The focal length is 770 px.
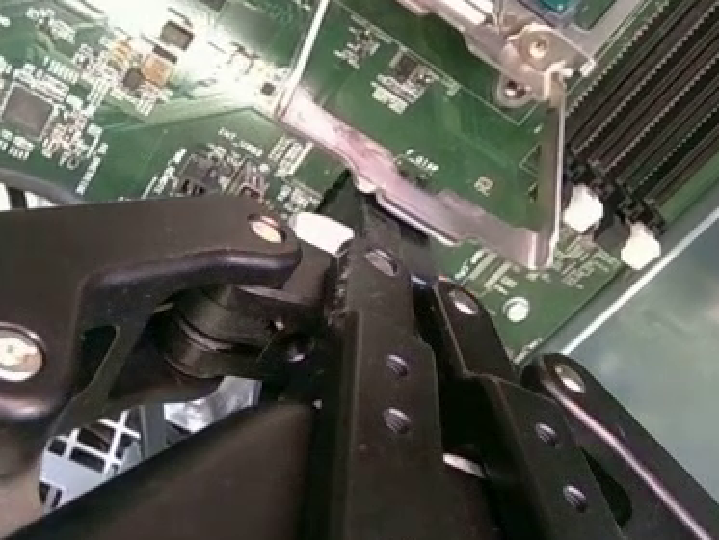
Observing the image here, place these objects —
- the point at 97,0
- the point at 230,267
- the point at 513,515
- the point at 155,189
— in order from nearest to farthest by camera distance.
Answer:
the point at 513,515, the point at 230,267, the point at 97,0, the point at 155,189

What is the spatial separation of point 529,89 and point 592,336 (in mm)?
77

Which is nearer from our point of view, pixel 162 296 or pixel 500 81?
pixel 162 296

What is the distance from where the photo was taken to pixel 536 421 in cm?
9.8

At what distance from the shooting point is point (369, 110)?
0.638 feet

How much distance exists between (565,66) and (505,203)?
0.136ft

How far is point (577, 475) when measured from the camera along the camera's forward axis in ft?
0.301

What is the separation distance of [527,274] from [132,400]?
148mm

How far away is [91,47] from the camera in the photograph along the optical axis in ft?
0.600

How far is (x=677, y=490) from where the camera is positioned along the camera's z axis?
105 mm

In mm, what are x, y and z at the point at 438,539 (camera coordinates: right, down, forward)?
(7, 24, 70)

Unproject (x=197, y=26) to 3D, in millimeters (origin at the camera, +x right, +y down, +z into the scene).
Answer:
(-39, -59, 181)

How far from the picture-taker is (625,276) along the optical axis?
224mm

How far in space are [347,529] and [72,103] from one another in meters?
0.159

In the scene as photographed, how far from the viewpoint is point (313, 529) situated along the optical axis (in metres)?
0.068

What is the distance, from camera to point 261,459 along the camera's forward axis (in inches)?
3.00

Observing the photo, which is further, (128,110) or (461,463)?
(128,110)
